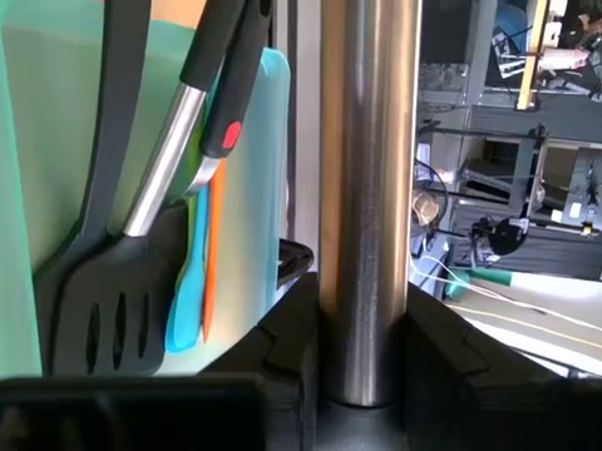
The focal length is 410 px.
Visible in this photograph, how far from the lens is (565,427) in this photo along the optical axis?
3.9 centimetres

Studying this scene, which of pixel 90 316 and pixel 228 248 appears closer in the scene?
pixel 90 316

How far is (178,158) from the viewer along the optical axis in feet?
0.83

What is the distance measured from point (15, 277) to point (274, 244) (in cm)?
17.5

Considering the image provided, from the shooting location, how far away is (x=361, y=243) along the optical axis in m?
0.08

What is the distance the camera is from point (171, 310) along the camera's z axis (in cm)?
31.8

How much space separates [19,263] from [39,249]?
1.2 cm

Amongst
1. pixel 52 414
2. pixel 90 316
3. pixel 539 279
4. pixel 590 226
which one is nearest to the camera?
pixel 52 414

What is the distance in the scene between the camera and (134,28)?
184 millimetres

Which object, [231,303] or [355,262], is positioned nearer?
[355,262]

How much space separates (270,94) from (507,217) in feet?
10.01

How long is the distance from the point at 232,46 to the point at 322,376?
0.674 ft

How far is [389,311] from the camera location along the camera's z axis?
0.259ft

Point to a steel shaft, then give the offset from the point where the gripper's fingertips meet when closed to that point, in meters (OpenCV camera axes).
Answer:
(363,187), offset (-0.003, -0.026, -0.032)

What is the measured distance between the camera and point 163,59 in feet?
0.94

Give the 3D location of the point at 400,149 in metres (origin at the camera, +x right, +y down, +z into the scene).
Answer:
(0.019, -0.014, 0.077)

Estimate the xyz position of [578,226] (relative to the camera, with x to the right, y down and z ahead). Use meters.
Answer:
(1.881, 0.004, 2.663)

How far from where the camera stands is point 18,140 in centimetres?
22.2
